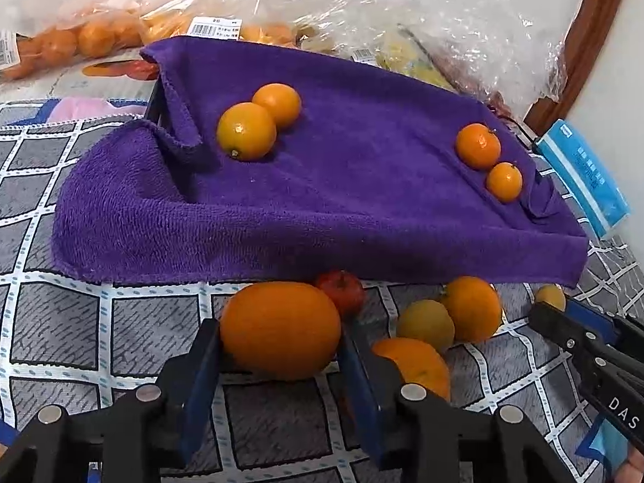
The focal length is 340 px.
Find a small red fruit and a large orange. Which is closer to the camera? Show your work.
Small red fruit: at (341, 292), depth ≈ 13.3 cm
Large orange: at (280, 329), depth ≈ 10.2 cm
Compare the depths: 10.2 < 13.3
Closer to the camera: large orange
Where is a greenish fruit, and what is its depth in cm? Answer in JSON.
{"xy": [425, 327], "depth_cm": 12.9}
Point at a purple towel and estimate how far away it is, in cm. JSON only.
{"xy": [341, 189], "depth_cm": 19.8}
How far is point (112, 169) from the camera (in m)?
0.121
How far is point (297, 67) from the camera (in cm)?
26.4
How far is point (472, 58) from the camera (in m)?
0.302
